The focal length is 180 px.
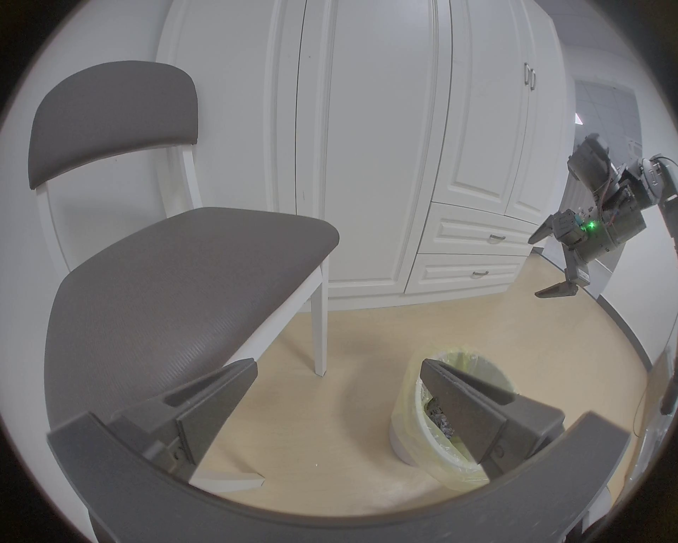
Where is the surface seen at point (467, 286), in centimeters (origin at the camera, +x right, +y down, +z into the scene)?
(61.1, 6.1, 75.8)

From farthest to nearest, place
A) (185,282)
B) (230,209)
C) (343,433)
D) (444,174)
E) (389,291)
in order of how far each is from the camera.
(389,291), (444,174), (343,433), (230,209), (185,282)

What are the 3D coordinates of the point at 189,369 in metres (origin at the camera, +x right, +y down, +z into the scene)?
(-0.084, 0.054, 0.078)

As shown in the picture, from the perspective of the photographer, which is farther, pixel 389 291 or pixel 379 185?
pixel 389 291

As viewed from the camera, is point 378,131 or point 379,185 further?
point 379,185

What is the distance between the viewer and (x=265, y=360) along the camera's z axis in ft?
1.70

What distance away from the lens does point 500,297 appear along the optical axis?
2.776ft

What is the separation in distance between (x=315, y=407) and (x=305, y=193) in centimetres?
56.1

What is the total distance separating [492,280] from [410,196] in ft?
2.30

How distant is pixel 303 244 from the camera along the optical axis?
20.9 cm

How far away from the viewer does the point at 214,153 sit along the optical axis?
344mm

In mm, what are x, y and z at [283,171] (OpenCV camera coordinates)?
(-136, -249, 406)

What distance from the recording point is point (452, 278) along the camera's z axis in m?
0.71

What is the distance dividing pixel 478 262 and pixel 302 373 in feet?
2.69

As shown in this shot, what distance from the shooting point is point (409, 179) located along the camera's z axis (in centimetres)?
46.1

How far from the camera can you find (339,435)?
357mm

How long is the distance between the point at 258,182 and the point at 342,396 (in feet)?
1.98

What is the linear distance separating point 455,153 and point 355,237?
40.3cm

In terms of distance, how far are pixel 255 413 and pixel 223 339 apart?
1.475ft

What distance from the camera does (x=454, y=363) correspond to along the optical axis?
1.013 feet

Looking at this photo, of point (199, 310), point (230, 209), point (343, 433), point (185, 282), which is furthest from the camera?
point (343, 433)

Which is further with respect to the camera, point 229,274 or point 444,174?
point 444,174

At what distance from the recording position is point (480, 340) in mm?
601
